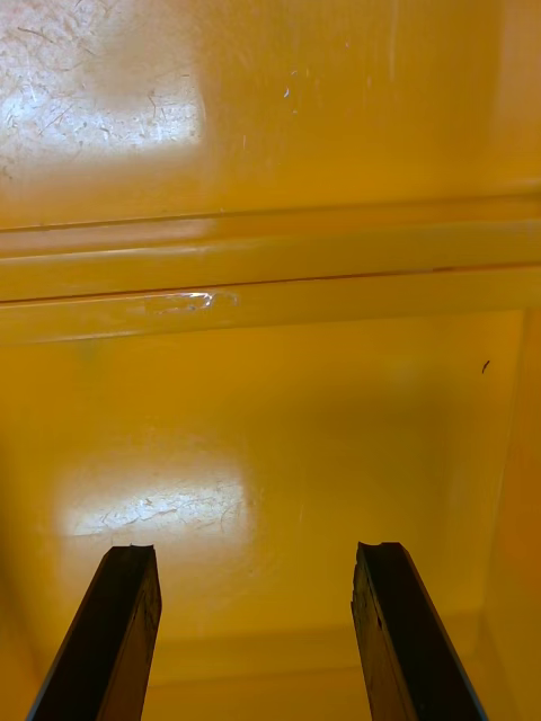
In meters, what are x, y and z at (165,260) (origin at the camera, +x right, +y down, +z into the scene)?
(-0.031, -0.029, 0.145)

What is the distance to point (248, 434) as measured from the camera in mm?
240

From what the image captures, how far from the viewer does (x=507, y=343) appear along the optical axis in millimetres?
229

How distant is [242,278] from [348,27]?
121mm

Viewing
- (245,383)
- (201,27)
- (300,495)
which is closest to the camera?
(201,27)

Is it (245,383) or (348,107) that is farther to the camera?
(245,383)

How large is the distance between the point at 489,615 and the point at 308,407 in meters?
0.20

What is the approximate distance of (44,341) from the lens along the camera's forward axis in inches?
6.06

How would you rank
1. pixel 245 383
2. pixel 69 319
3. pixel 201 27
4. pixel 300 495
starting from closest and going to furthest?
pixel 69 319
pixel 201 27
pixel 245 383
pixel 300 495

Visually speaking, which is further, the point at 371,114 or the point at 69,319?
the point at 371,114

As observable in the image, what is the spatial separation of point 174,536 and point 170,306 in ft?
0.55

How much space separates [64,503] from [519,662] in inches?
11.20

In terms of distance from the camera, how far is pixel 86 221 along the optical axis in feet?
0.66

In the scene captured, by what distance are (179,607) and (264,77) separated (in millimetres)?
300

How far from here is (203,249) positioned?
0.14m

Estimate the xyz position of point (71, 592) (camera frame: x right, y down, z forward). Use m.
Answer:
(-0.117, 0.151, 0.273)

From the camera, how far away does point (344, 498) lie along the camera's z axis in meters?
0.26

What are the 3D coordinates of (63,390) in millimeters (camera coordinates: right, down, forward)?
(-101, 21, 227)

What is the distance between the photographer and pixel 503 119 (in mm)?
193

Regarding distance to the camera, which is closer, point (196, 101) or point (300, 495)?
point (196, 101)

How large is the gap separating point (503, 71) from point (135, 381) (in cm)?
21.9

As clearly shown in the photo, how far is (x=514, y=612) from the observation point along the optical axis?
261mm

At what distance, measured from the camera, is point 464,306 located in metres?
0.15
